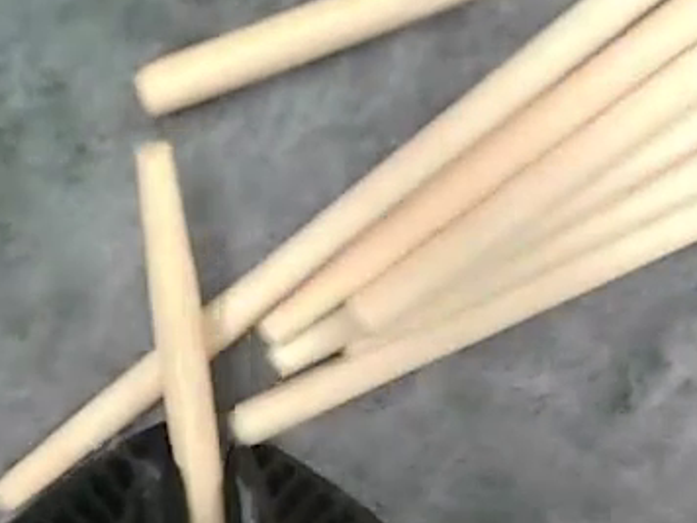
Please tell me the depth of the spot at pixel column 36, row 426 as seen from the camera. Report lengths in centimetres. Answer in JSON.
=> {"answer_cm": 12.9}
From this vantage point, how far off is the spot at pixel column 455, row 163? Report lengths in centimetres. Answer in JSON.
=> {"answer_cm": 13.1}
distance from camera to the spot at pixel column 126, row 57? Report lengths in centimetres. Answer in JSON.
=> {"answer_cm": 11.6}
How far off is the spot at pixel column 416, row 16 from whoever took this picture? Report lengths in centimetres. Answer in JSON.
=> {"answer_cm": 12.3}
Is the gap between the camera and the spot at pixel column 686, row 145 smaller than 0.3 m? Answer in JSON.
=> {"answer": true}
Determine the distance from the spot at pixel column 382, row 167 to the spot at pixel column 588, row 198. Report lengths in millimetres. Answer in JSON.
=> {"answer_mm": 32}
